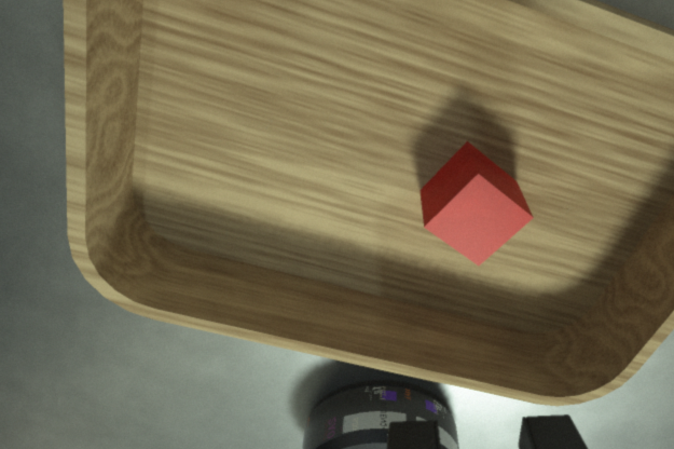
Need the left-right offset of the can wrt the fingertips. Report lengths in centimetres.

3.1 left

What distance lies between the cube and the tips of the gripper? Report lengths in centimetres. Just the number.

8.4

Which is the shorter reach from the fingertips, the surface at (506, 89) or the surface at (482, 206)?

surface at (482, 206)

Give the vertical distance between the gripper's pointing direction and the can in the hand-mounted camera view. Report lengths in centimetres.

11.5 down

